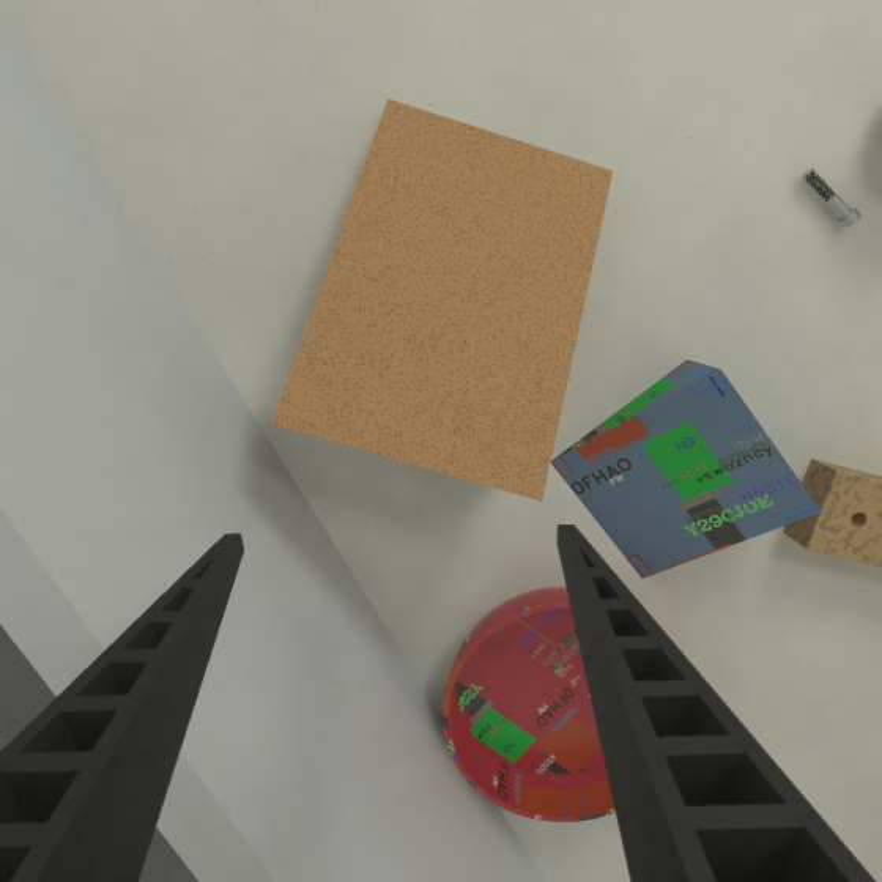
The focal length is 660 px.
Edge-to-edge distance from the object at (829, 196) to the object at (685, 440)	3.8 inches
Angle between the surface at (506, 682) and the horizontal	0°
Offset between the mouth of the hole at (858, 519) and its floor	0.3 inches
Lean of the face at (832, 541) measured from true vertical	90°
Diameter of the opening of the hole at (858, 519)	0.3 inches
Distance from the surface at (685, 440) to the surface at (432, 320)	5.6 inches
